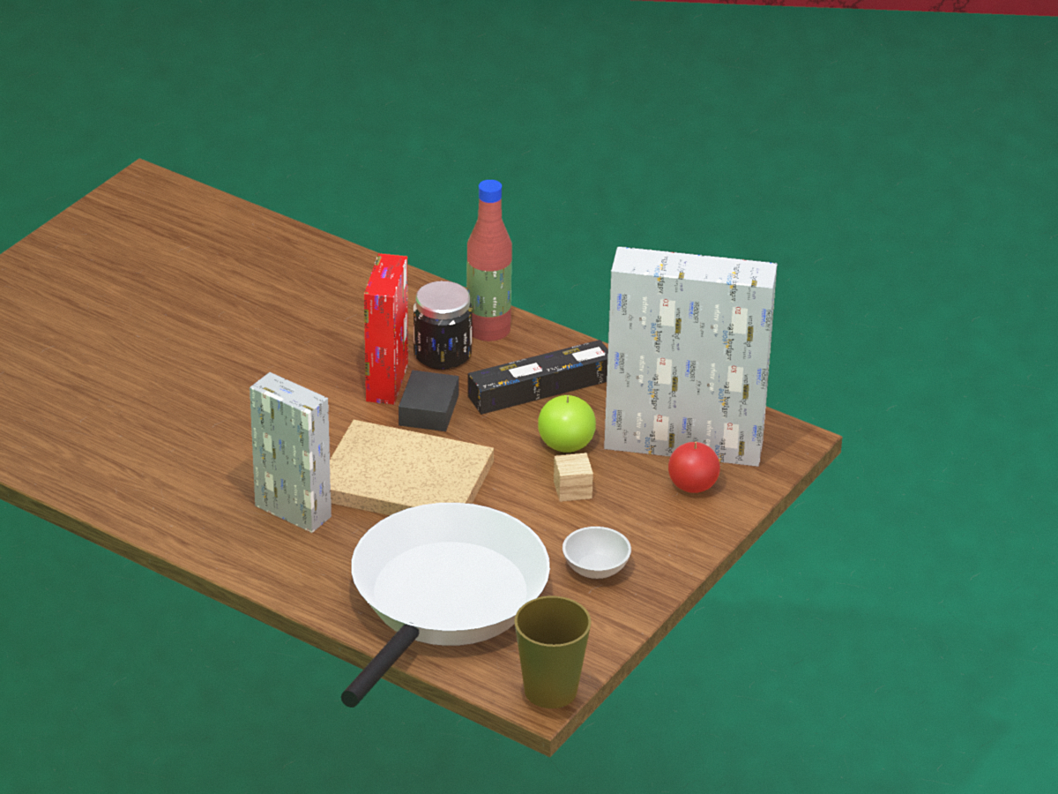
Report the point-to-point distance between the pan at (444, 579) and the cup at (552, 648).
29 cm
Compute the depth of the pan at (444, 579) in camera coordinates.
371 cm
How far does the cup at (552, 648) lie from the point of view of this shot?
346 cm
